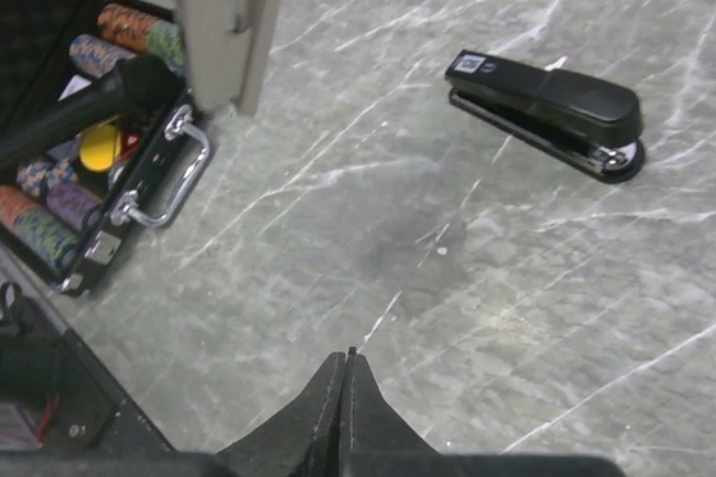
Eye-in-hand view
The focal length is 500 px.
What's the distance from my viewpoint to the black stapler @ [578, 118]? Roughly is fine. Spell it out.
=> thirty centimetres
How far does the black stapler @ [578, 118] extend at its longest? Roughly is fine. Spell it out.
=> fourteen centimetres
